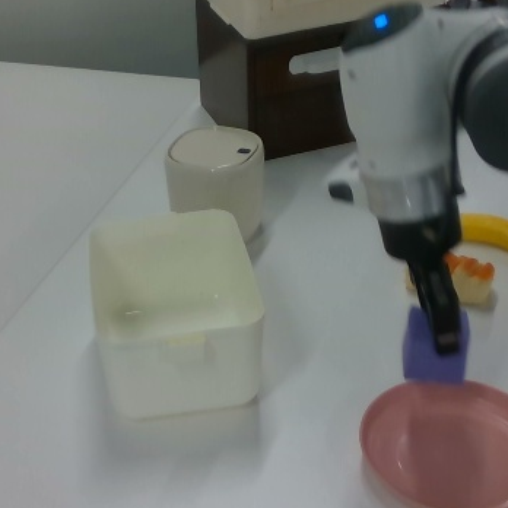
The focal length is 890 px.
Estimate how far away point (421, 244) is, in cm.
82.4
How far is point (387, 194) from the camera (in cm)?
79.6
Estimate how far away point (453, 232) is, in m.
0.83
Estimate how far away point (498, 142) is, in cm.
67.9
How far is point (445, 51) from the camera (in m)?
0.74
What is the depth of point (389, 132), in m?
0.75
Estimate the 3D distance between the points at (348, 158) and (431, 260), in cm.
13.1
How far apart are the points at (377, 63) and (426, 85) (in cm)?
4.8
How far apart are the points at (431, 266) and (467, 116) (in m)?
0.18
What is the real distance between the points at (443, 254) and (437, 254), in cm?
0.6
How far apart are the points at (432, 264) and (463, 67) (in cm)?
19.4
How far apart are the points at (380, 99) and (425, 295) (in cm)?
23.3
